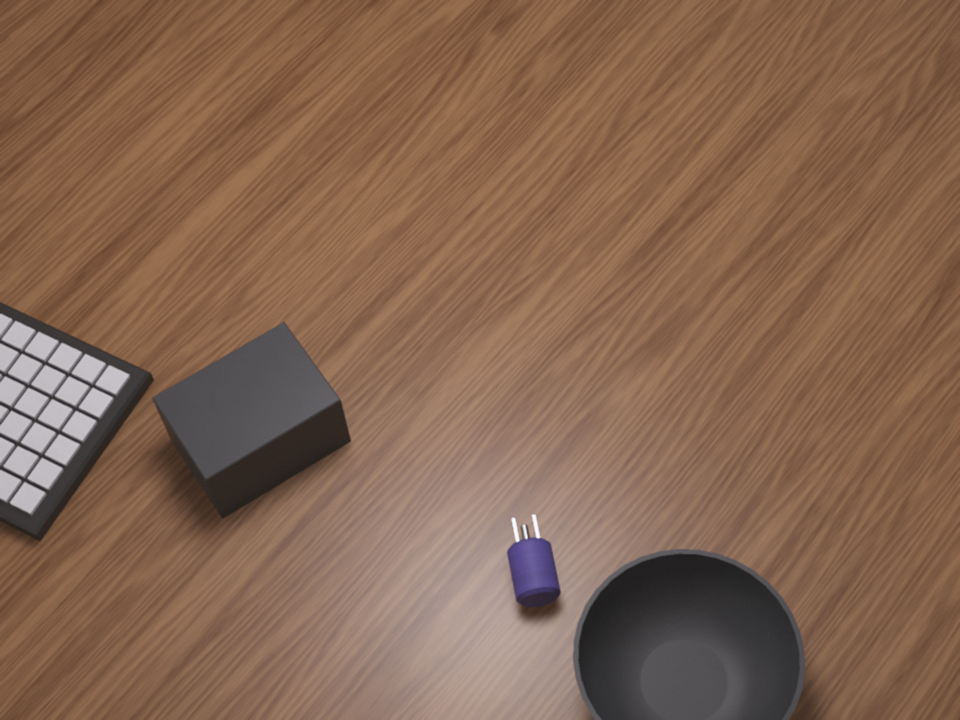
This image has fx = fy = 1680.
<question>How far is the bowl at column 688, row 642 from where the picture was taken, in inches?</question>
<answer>39.6 inches</answer>
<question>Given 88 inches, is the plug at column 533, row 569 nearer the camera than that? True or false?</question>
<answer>true</answer>
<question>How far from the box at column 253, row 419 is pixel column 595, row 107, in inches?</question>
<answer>14.1 inches</answer>
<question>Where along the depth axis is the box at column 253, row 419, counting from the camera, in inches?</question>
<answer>40.7 inches</answer>
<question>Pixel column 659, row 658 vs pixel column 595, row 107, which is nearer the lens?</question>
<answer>pixel column 659, row 658</answer>
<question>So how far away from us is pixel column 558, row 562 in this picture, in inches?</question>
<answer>40.9 inches</answer>
